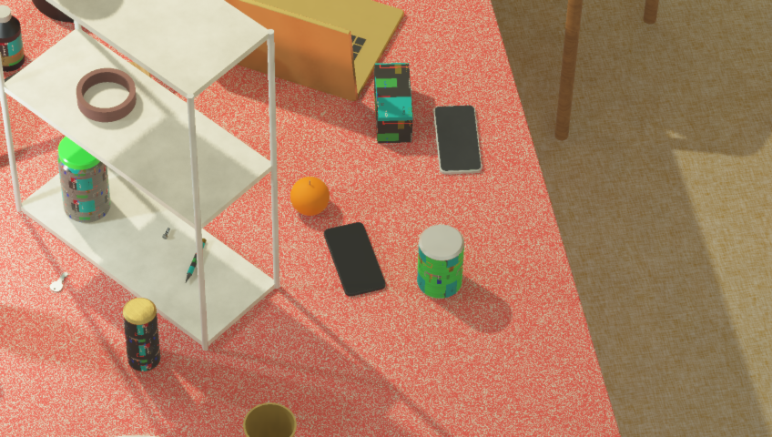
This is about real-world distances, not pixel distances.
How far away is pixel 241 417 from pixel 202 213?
0.356 metres

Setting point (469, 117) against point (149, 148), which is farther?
point (469, 117)

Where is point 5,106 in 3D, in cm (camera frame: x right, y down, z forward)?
(-60.9, -18.0, 427.3)

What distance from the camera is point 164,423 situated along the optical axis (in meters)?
4.216

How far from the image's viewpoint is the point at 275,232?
14.019 feet

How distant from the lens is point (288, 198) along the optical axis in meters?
4.508

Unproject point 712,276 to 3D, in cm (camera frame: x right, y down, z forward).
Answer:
(63.3, 11.2, 518.6)

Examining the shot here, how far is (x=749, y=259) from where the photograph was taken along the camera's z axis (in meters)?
5.214

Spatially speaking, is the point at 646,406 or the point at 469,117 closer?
the point at 469,117

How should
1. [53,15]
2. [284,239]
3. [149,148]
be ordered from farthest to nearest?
[53,15], [284,239], [149,148]

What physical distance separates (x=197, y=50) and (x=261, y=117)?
0.738 meters

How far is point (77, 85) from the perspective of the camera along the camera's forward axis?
421.2cm

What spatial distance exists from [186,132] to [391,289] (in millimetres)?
456

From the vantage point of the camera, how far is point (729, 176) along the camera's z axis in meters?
5.346

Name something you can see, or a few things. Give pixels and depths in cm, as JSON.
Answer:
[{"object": "can", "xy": [141, 334], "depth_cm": 419.7}, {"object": "jar", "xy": [83, 183], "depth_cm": 436.6}]

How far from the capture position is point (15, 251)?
4.428 meters

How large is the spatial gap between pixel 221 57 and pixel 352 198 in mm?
687

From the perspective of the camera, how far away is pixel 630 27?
18.360ft
